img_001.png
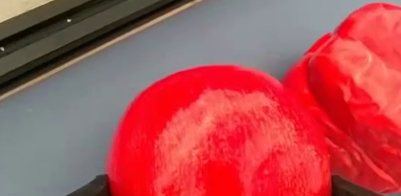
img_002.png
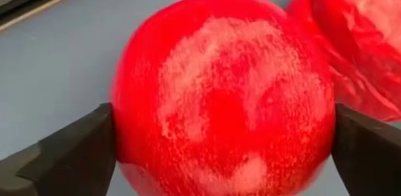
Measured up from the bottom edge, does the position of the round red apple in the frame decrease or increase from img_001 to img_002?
increase

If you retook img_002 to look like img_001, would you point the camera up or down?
up

